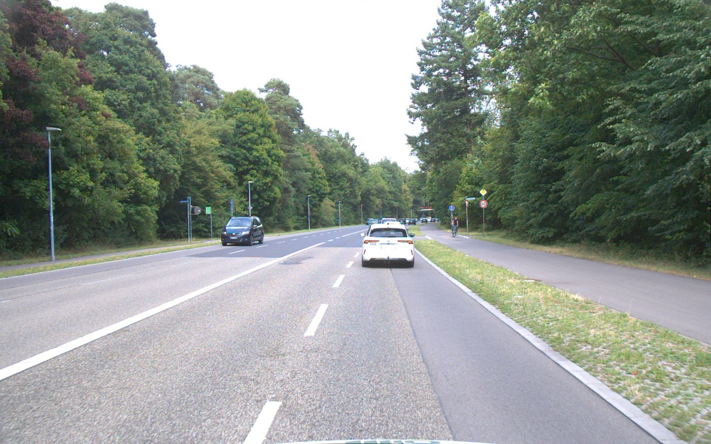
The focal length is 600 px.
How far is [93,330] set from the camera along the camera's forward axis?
8.21 m

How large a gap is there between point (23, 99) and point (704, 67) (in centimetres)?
2932

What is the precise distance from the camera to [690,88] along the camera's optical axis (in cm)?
1530

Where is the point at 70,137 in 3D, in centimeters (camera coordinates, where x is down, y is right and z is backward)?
(-350, -1326, -2730)

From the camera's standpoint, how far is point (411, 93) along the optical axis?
6966cm

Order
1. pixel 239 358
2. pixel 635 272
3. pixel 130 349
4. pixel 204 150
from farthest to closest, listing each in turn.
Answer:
1. pixel 204 150
2. pixel 635 272
3. pixel 130 349
4. pixel 239 358

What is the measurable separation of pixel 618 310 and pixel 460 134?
2403 inches

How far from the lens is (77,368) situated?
6170 mm

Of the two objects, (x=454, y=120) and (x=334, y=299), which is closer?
(x=334, y=299)

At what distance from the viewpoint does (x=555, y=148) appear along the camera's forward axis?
32300mm

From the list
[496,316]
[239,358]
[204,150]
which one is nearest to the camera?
[239,358]

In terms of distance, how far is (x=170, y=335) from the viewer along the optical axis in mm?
7967

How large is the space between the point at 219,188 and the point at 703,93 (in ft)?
168

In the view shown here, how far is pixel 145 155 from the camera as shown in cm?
3987

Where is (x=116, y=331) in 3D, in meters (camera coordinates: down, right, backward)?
(1.47, -3.32, -8.12)

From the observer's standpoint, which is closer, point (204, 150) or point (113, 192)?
point (113, 192)

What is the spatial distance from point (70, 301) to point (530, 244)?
2582 centimetres

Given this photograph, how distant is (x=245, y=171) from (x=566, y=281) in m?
56.1

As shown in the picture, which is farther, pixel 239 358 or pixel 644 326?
pixel 644 326

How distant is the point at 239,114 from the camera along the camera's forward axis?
68176 millimetres

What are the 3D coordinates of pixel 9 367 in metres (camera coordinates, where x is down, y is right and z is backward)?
(1.45, -3.58, -6.08)

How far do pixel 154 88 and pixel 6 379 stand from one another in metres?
41.3

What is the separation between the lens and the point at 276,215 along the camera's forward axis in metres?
73.8
